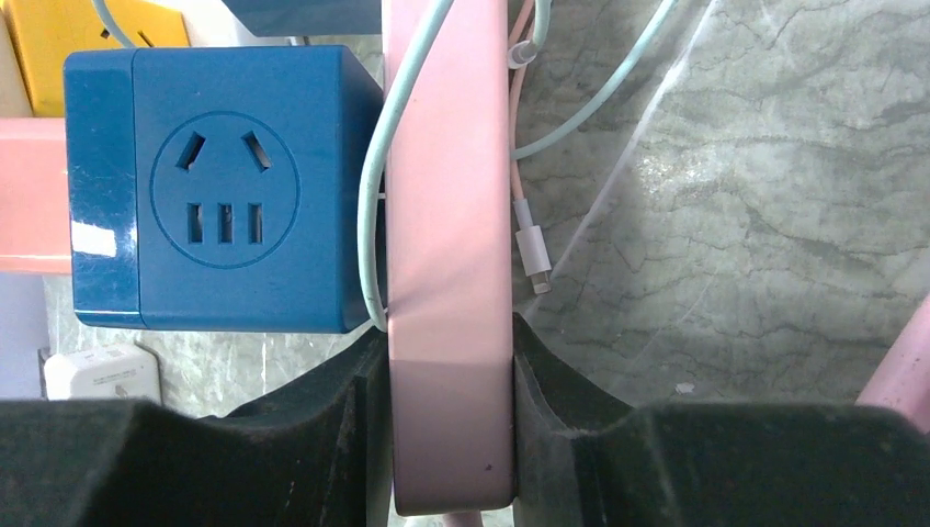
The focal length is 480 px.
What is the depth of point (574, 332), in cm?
14.7
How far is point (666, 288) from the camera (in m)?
0.128
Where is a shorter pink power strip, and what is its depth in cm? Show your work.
Position in the image: (33, 159)
Edge pixels: (35, 119), (35, 271)
Apparent size = 271 - 119 = 152 px
True size: about 3.8 cm
Distance = focal length * true size / apparent size = 480 * 3.8 / 152 = 12.0 cm
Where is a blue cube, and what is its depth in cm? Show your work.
Position in the image: (220, 132)
Edge pixels: (223, 48), (223, 329)
Apparent size = 329 - 48 = 281 px
True size: about 5.7 cm
Distance = focal length * true size / apparent size = 480 * 5.7 / 281 = 9.7 cm
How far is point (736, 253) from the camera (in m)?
0.117
